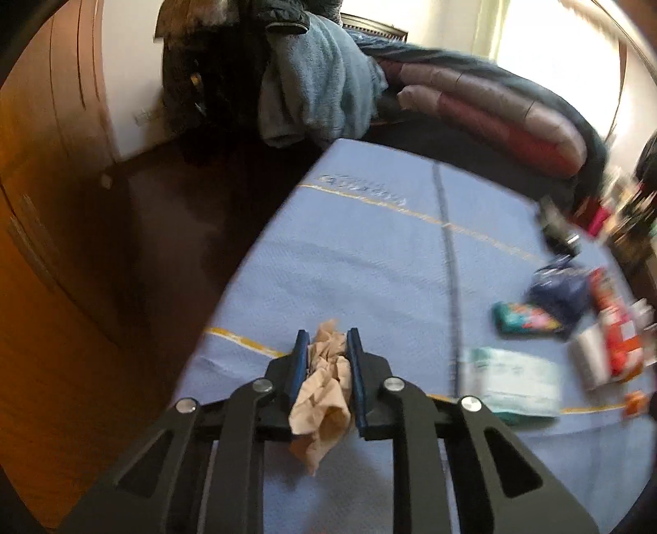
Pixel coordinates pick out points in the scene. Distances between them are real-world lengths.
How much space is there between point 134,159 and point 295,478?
6.765 feet

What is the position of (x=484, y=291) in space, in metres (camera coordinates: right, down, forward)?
(0.124, 0.014, 0.175)

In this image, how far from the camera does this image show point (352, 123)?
0.514 m

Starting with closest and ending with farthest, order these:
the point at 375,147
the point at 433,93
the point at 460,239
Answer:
the point at 460,239 < the point at 375,147 < the point at 433,93

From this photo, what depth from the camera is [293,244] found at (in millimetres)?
184

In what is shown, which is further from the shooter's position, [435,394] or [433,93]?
[433,93]

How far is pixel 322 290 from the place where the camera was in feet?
0.526

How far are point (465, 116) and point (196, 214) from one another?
1.109 metres

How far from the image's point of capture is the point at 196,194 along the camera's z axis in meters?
1.124

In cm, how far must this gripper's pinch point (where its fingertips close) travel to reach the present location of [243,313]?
5.4

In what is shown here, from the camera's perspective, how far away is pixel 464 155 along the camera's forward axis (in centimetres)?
55.3

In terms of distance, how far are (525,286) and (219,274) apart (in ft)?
2.854

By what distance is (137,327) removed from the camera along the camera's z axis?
0.653 m

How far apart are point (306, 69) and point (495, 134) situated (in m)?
0.467

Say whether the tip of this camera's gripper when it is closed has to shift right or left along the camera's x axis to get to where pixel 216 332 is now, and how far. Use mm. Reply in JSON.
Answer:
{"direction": "left", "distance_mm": 66}

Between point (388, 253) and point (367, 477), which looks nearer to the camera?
point (367, 477)

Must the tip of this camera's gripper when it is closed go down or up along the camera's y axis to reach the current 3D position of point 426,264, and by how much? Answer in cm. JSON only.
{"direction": "up", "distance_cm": 4.1}

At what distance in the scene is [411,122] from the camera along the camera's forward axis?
0.627 m

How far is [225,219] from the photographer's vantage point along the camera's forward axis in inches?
40.03

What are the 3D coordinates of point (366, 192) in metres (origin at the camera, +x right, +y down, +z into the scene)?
(0.037, -0.081, 0.243)

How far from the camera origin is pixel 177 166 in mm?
1302

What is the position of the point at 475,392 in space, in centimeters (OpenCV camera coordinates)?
(8.2, 6.8, 11.3)

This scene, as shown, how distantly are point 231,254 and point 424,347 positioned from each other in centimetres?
87.5

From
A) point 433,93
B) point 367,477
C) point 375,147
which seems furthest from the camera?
point 433,93

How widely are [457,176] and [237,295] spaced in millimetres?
325

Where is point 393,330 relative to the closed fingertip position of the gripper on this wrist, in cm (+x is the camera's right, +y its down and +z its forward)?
(3.9, 0.0, 1.6)

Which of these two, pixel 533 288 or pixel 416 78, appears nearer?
pixel 533 288
